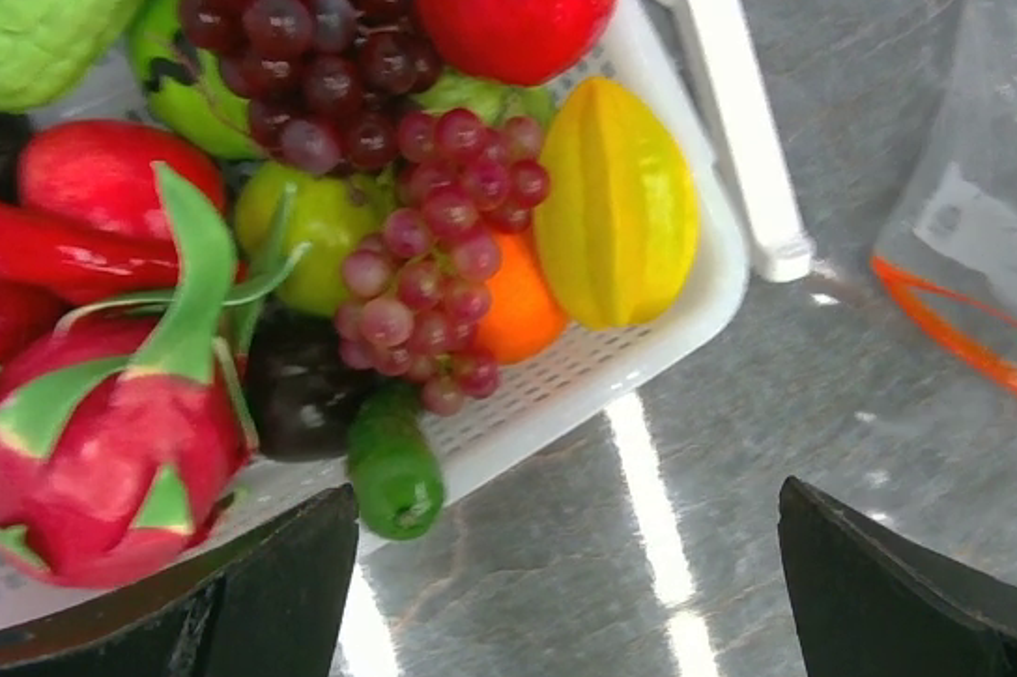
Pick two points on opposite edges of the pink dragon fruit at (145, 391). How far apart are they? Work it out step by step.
Real size: about 11.8 cm
Edge pixels: (11, 556), (228, 291)
Size in the image = sqrt((228 - 11)^2 + (556 - 291)^2) = 343 px
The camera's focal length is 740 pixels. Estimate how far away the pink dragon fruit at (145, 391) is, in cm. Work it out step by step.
Distance from the camera = focal length * real size / size in the image = 740 * 11.8 / 343 = 25.5 cm
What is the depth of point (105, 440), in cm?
24.9
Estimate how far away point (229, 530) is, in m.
0.317
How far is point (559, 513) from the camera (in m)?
0.396
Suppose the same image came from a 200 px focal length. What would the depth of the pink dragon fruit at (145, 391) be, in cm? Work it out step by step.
Distance from the camera = focal length * real size / size in the image = 200 * 11.8 / 343 = 6.9 cm
